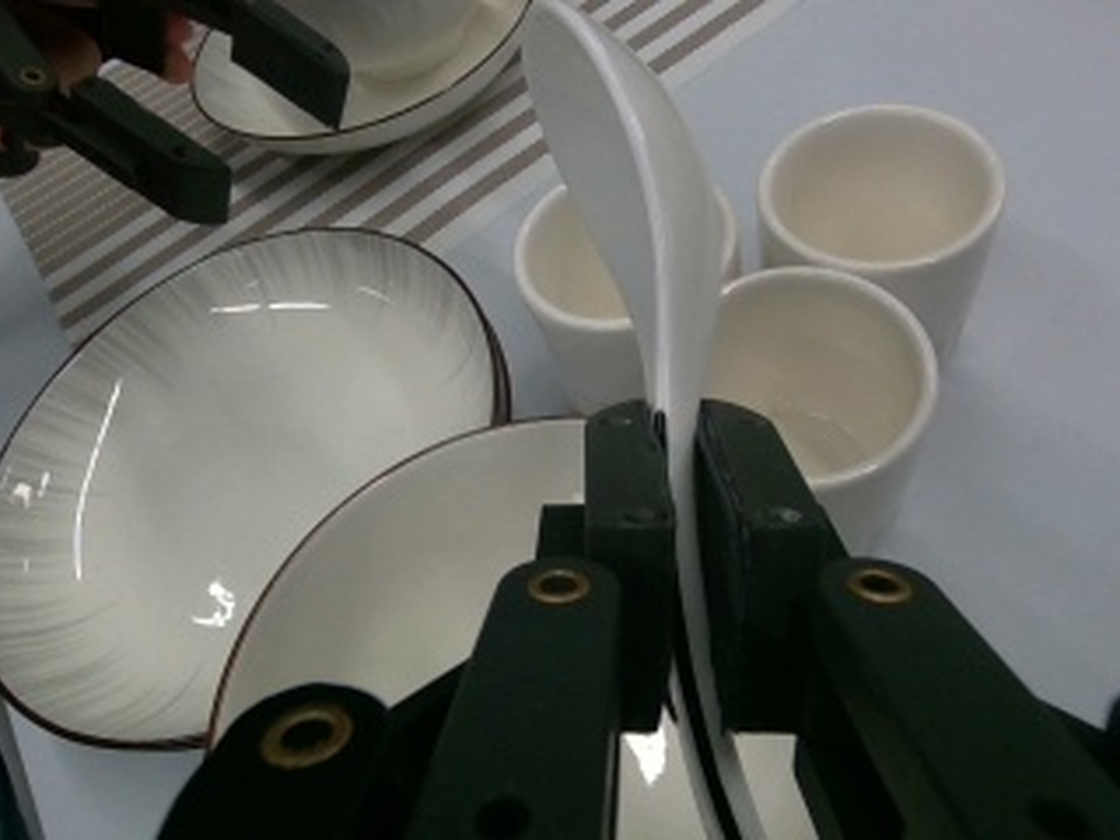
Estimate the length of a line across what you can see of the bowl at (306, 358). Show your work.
True size ≈ 18.0 cm
Edges: (1, 691), (419, 249)
Size in the image = √((419 − 1)² + (691 − 249)²) = 608 px
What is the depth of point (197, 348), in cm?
29.2
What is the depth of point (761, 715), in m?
0.078
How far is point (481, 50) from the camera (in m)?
0.366
